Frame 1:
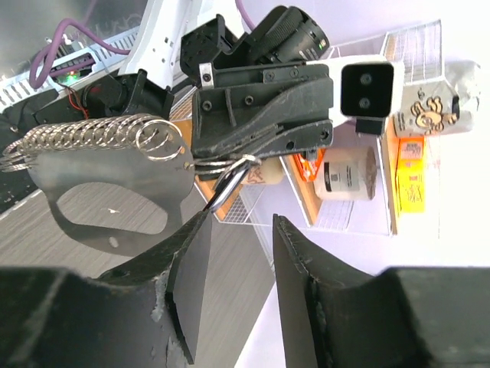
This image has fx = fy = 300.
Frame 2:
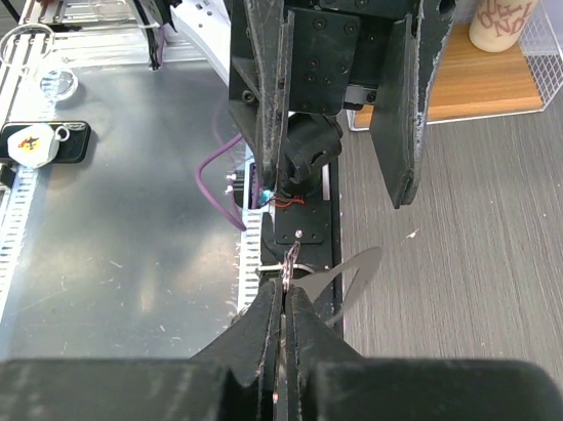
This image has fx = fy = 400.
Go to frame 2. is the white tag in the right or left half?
Left
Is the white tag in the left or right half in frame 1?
Right
